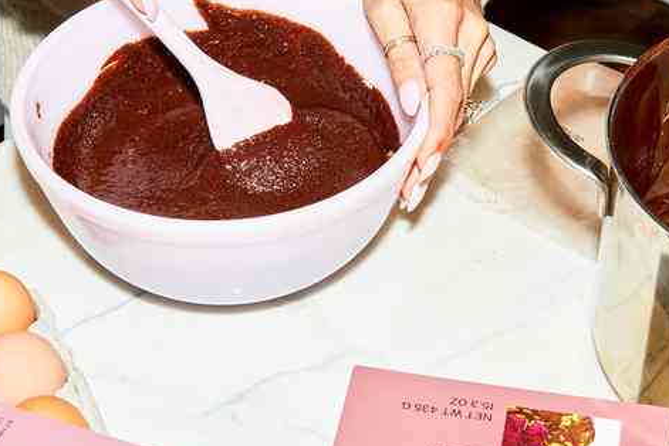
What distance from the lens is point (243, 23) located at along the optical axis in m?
1.02

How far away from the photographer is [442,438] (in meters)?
0.82

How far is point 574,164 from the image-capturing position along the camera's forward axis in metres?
0.81

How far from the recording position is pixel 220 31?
1.03m

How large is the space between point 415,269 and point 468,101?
0.14 m

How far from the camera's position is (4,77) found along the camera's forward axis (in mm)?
1279

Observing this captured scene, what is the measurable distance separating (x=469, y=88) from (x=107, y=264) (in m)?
0.30

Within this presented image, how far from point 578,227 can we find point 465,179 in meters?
0.10

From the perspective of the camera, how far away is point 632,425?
0.83 m

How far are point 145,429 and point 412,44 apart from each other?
329mm

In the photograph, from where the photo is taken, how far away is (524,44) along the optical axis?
1.21 metres

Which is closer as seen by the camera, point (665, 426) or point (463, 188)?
point (665, 426)

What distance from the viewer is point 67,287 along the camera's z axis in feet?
3.16

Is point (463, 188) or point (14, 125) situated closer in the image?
point (14, 125)

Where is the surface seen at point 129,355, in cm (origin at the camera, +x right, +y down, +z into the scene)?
(-14, 9, 92)

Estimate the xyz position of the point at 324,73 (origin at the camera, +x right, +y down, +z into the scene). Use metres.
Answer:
(-0.01, -0.12, 1.02)

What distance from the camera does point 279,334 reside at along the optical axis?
0.93 metres

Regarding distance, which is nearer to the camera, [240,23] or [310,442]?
[310,442]

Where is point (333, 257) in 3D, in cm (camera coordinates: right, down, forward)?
(0, 2, 89)

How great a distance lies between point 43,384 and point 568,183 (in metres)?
0.44

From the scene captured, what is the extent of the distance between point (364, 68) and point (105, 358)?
293 mm
